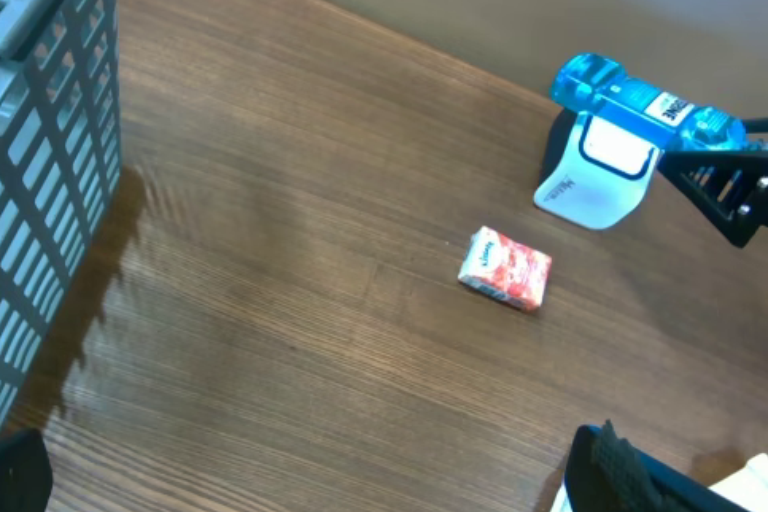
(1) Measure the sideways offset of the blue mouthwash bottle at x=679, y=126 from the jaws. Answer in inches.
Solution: 10.5 inches right
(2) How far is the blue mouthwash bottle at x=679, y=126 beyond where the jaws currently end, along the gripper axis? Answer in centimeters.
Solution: about 30.9 centimeters
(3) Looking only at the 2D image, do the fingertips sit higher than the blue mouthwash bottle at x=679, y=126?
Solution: no
